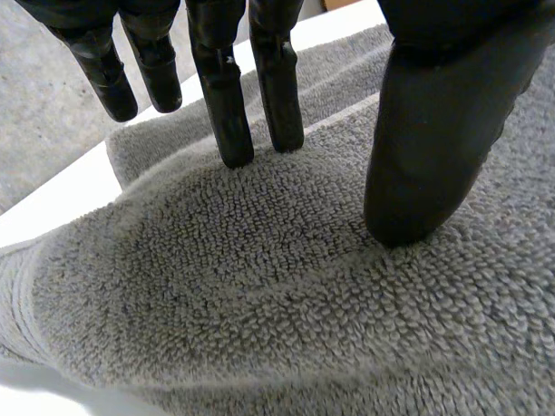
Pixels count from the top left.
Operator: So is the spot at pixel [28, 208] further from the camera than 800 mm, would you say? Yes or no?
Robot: No.
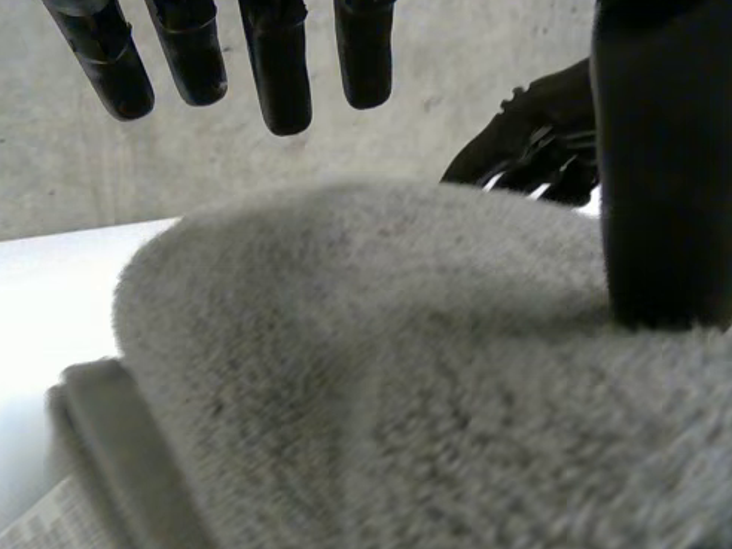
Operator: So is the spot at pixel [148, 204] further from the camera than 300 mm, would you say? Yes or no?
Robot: Yes.
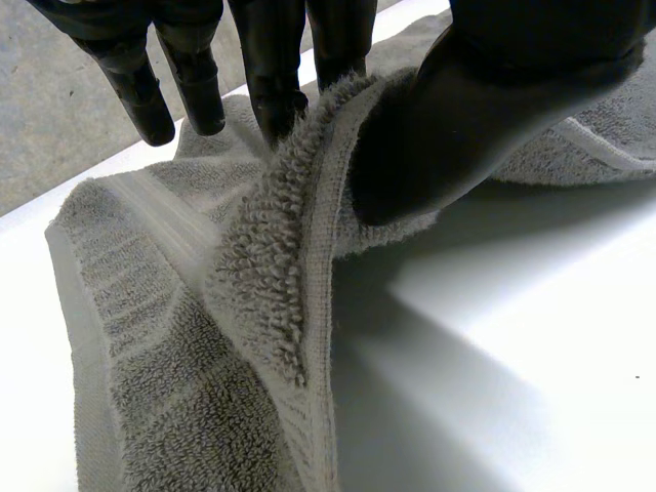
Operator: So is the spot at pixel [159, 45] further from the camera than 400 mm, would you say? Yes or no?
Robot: Yes.
